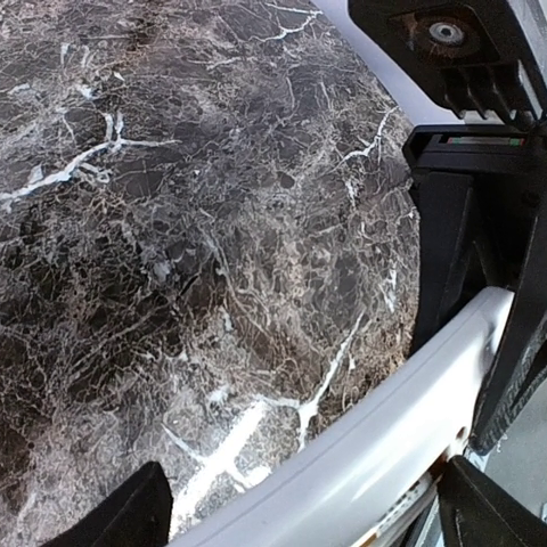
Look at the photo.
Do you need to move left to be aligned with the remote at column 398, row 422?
Nope.
